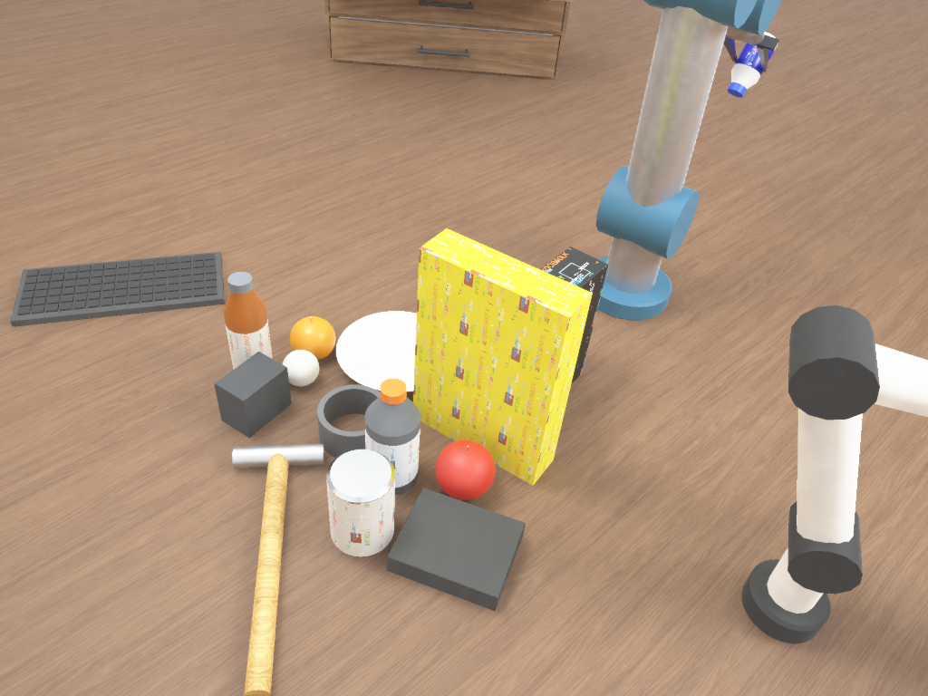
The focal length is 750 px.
camera to the can near (x=361, y=502) distance pls
Report lengths in cm.

The camera is 79.3 centimeters from the can near (x=361, y=502).

If I drew a straight line from the can near (x=361, y=502) to the spot at pixel (x=500, y=270), how long would it be (cm)?

Looks like 29.1 centimeters.

Let me know the depth of the bottle near (x=395, y=431). Report lengths in cm.

86.0 centimeters.

What's the depth of the box near (x=253, y=393) in this frame (cm)?

94.9 centimeters, roughly.

How much greater is the camera distance to the spot at pixel (x=795, y=149) than to the ball near (x=301, y=367) (cm)?

By about 72.4 centimeters.

What is the distance between the camera and the spot at pixel (x=629, y=123) (cm)?

It's about 179.3 centimeters away.

Which is nearest the camera out of the spot at pixel (x=82, y=511) and the spot at pixel (x=313, y=127)?

The spot at pixel (x=82, y=511) is closer to the camera.

At what distance from the camera does the spot at pixel (x=390, y=207) appear (cm)?

Approximately 143.5 centimeters.

